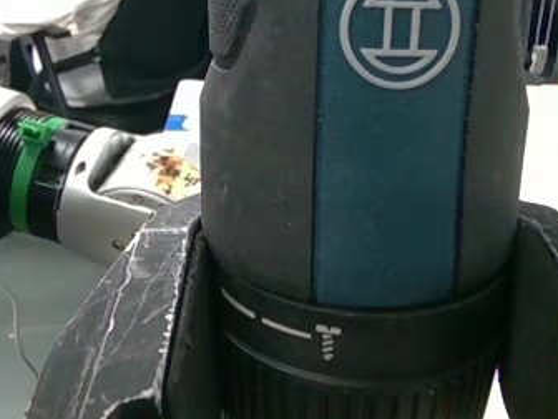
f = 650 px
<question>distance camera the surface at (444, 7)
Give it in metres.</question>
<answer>0.060 m</answer>
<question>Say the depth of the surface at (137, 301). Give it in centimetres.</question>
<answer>6.7 cm</answer>
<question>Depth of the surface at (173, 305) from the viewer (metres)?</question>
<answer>0.066 m</answer>
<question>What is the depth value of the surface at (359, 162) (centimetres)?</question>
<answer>6.5 cm</answer>
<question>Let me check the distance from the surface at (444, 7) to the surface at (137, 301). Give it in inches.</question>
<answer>1.7 in</answer>
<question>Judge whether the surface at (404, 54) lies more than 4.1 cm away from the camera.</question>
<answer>yes</answer>
